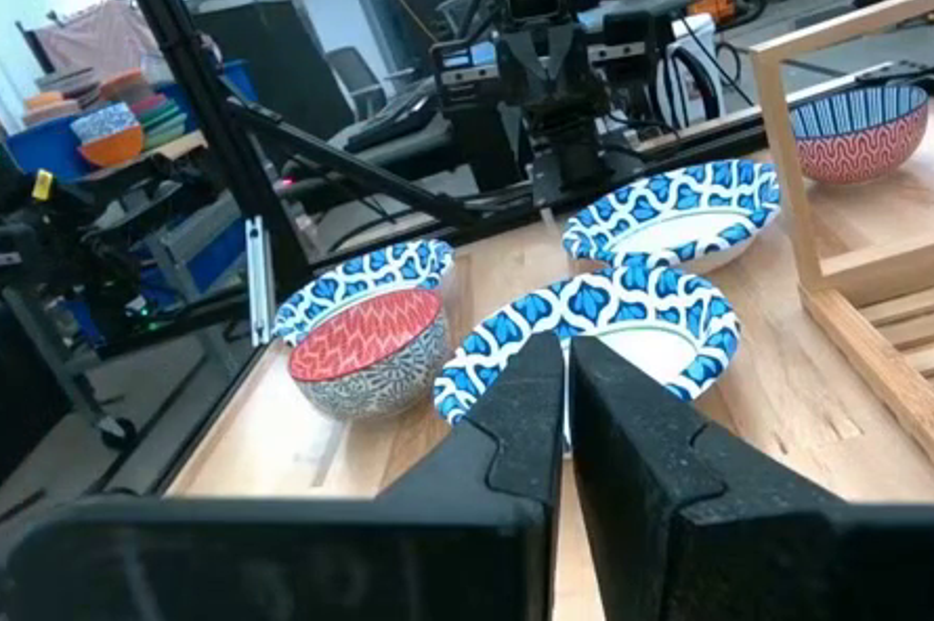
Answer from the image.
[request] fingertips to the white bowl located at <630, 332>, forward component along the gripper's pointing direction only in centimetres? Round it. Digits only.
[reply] 31
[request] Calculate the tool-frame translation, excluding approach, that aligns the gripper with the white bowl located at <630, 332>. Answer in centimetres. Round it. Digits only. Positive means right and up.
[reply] (7, -16)
